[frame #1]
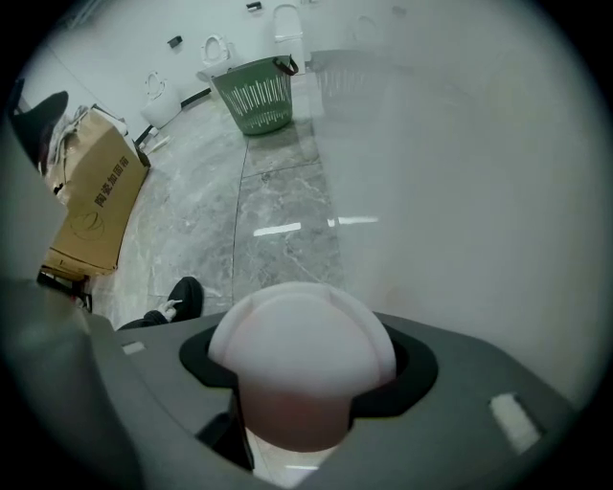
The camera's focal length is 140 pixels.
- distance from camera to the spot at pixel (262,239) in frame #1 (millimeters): 375
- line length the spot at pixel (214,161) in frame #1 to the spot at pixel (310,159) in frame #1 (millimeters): 442
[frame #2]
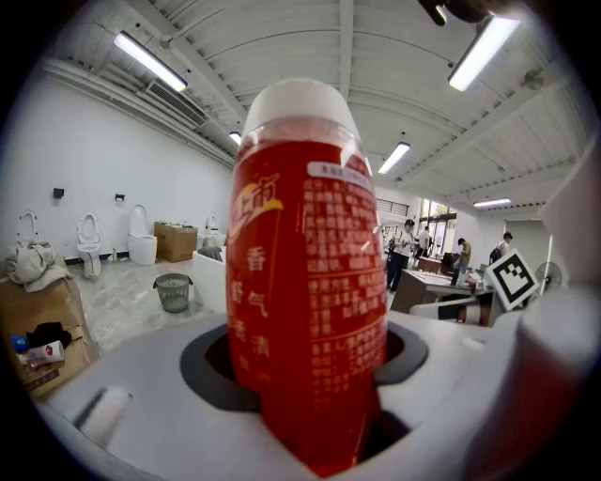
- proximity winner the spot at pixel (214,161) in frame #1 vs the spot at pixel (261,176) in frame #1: spot at pixel (261,176) in frame #1
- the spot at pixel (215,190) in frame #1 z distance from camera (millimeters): 462
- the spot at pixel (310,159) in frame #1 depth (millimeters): 466
